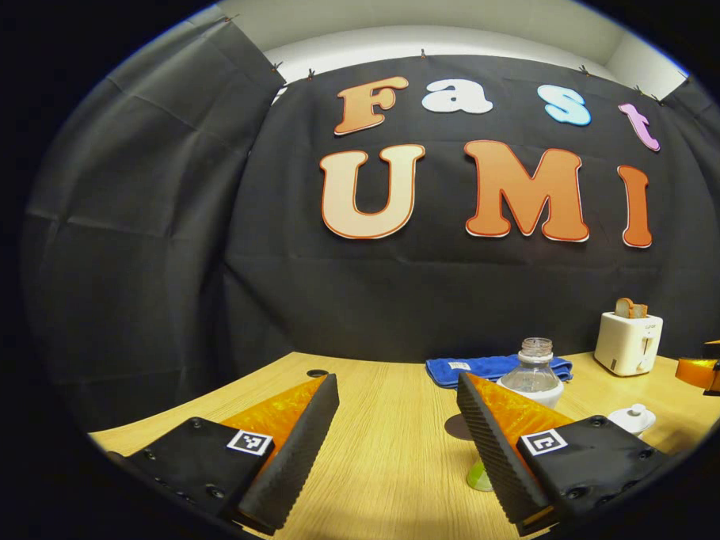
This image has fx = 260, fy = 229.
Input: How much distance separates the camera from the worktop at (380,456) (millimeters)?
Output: Approximately 243 millimeters.
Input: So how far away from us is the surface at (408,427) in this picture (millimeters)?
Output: Approximately 315 millimeters.
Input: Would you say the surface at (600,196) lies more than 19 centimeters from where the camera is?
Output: Yes.
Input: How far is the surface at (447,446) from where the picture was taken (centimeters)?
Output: Approximately 25.0 centimeters.
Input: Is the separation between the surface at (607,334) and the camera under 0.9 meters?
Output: Yes.
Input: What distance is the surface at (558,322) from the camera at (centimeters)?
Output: Approximately 52.0 centimeters.
